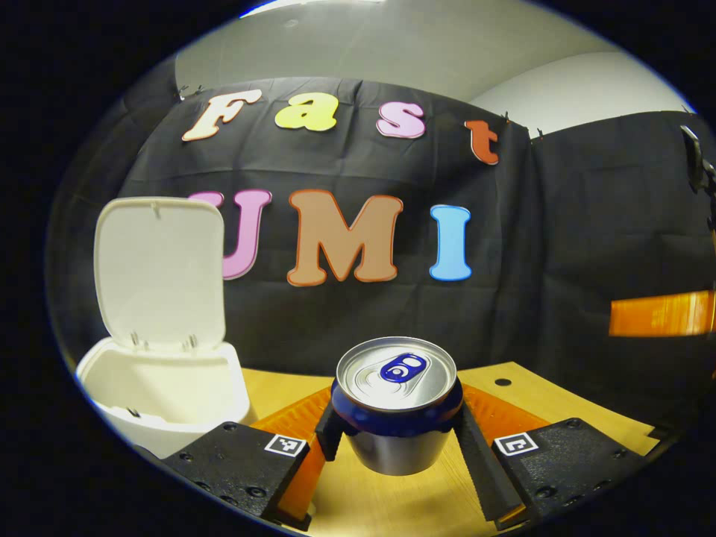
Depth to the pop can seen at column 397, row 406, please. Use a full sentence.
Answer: The pop can seen at column 397, row 406 is at a depth of 3.1 inches.
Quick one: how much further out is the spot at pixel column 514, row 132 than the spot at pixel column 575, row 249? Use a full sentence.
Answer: In this image, the spot at pixel column 514, row 132 is behind the spot at pixel column 575, row 249 by roughly 5.2 inches.
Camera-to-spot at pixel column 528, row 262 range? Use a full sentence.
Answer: The range from the camera to the spot at pixel column 528, row 262 is 25.9 inches.
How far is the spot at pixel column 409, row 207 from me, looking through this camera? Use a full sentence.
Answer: The distance from the camera to the spot at pixel column 409, row 207 is 27.2 inches.
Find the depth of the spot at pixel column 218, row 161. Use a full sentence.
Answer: The spot at pixel column 218, row 161 has a depth from the camera of 23.6 inches.
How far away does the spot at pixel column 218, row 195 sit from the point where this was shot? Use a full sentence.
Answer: The spot at pixel column 218, row 195 lies at roughly 24.0 inches from the camera.
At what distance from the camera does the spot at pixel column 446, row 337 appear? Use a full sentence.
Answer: The scene depth at the spot at pixel column 446, row 337 is 28.1 inches.
